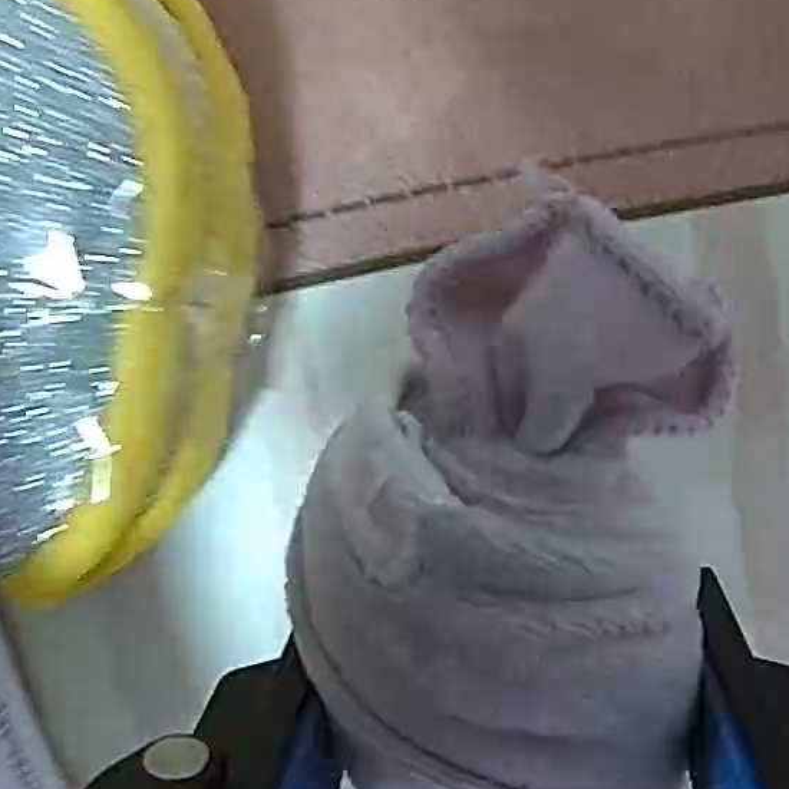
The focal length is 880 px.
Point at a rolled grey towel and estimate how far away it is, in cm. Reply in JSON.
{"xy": [504, 531], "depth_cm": 9.2}
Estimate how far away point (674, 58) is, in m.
0.156
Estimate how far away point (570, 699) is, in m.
0.091
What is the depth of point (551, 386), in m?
0.097
